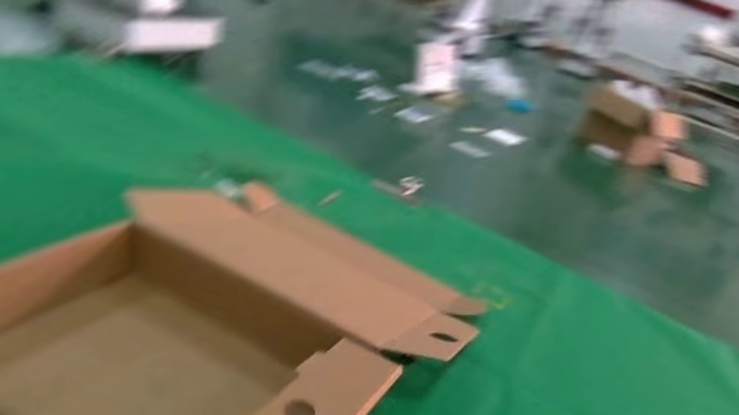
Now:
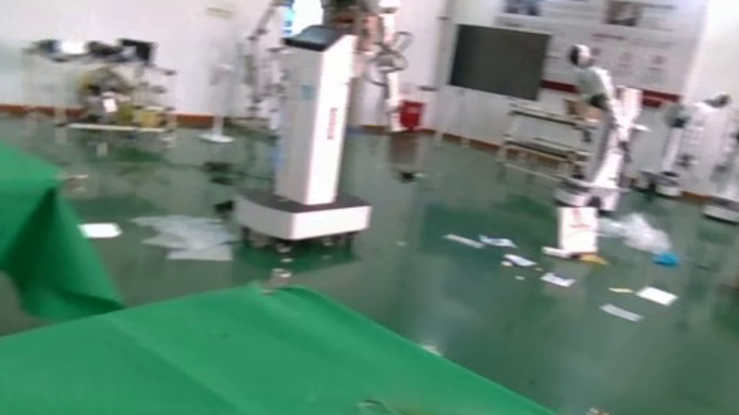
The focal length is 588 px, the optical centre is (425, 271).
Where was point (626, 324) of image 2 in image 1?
[472, 161]
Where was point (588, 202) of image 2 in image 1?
[449, 42]
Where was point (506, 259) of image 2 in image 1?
[362, 93]
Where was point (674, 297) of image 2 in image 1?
[520, 140]
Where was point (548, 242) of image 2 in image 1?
[405, 79]
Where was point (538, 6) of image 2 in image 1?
out of view
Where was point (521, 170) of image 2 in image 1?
[386, 6]
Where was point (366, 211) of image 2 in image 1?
[213, 25]
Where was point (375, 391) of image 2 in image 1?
[205, 149]
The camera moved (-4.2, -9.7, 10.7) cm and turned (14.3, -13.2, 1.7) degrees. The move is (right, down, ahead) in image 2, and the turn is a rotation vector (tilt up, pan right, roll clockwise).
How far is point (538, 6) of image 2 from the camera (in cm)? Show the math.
In image 1: out of view, so can't triangulate
Depth by eye ≈ 656.9 cm
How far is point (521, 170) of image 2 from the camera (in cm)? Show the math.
In image 1: (386, 6)
Lens distortion: small
Corrected for the turn = (386, 6) rotated by (-14.3, 13.2, -1.7) degrees = (516, 166)
Shift in x = 516 - 521 = -5 px, too small to triangulate
Depth by eye ≈ 620.5 cm
